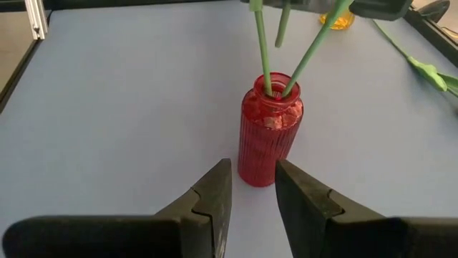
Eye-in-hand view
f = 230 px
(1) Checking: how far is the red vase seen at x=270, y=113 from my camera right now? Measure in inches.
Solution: 6.8 inches
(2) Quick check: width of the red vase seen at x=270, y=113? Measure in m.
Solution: 0.046 meters
